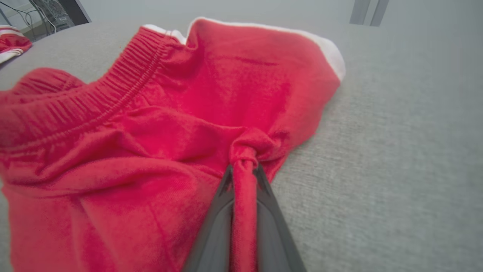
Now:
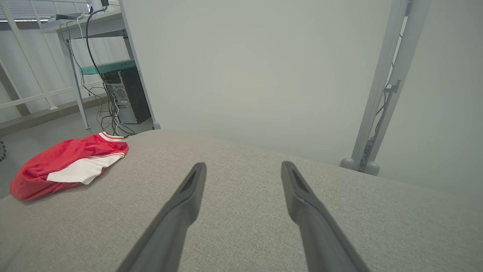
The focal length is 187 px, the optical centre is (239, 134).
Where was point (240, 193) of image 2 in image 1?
hidden
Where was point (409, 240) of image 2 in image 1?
[432, 82]
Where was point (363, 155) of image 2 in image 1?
hidden
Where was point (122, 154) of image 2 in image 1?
[19, 50]
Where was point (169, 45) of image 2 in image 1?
out of view
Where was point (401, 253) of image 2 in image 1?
[421, 97]
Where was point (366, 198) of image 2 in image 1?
[362, 46]
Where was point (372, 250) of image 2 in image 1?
[372, 97]
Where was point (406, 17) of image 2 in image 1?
out of view
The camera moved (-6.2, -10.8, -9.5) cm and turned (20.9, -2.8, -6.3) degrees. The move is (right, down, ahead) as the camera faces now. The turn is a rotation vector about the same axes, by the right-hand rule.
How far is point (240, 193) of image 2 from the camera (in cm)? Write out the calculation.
Same point in image 1: hidden, so can't triangulate
Estimated depth ≈ 31.3 cm
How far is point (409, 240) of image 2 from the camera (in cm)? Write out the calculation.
Same point in image 1: (432, 82)
Lens distortion: too large to triangulate
Estimated depth ≈ 22.7 cm
